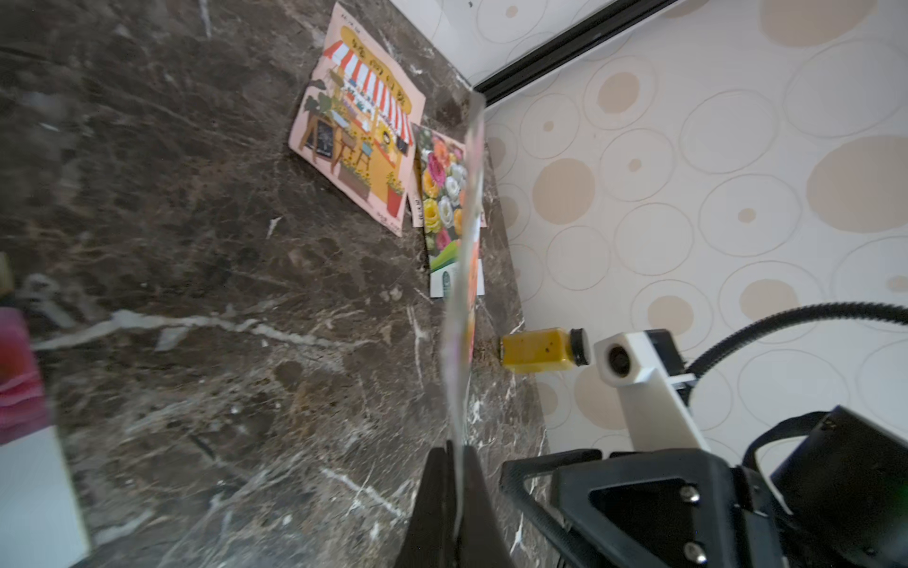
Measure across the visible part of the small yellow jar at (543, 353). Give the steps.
True span ≈ 4.9 cm
Edges: (542, 330), (545, 371)
Span in the image = √((545 - 542)² + (371 - 330)²) = 41 px
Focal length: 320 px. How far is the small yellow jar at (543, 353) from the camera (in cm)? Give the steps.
Distance = focal length · true span / span in the image = 320 · 4.9 / 41 = 38.2 cm
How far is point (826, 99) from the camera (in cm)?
40.0
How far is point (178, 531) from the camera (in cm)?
13.2
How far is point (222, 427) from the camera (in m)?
0.152
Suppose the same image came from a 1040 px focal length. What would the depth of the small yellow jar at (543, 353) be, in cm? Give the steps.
Distance = focal length · true span / span in the image = 1040 · 4.9 / 41 = 124.3 cm
